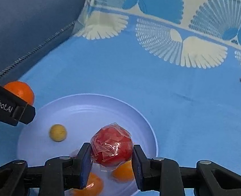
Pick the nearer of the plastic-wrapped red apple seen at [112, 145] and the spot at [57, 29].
I'd say the plastic-wrapped red apple seen at [112, 145].
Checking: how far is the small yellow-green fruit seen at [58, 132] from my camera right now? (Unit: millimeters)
I'd estimate 296 millimeters.
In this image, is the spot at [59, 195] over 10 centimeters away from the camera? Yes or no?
No
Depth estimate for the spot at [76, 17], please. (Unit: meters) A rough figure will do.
Estimated at 0.57 meters.
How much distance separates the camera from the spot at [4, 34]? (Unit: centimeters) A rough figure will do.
The camera is 34 centimeters from the spot at [4, 34].
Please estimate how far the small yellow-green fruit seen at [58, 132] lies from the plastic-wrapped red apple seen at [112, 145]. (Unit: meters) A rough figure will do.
About 0.19 meters apart.
